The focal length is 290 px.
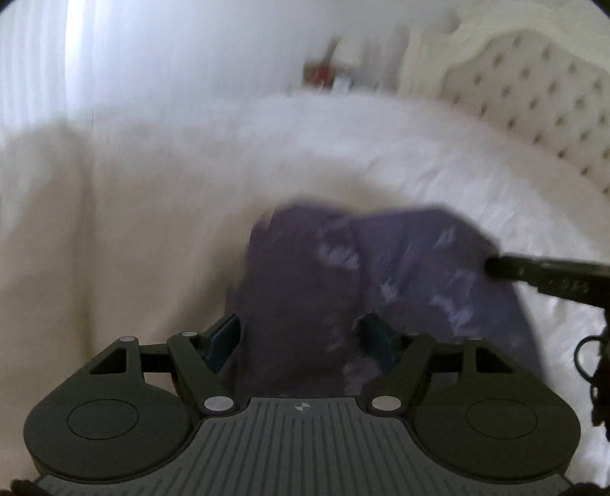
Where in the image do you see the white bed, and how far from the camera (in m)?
(133, 229), 0.218 m

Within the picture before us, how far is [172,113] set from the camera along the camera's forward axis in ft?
1.442

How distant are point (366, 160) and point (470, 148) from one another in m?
0.533

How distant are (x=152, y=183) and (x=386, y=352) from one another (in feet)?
0.963

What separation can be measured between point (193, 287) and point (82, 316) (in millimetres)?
84

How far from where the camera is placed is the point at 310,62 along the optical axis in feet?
4.595

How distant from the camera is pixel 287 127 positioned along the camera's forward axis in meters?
0.486

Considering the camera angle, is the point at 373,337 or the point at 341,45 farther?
the point at 341,45

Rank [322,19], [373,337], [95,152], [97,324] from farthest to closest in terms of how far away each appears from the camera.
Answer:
[322,19] > [95,152] > [97,324] > [373,337]

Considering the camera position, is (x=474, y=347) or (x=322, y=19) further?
(x=322, y=19)

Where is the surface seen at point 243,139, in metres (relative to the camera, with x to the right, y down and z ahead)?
(-0.098, -0.189, 0.410)

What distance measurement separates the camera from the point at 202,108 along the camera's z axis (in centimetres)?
49.1

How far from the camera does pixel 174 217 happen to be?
9.54 inches

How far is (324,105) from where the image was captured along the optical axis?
69.0 centimetres

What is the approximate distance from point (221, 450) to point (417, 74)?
1712 mm

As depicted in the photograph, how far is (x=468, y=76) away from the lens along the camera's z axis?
1044 millimetres

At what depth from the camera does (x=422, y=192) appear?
0.396 m

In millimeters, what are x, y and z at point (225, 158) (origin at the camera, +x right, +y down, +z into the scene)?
(-108, -135, 352)
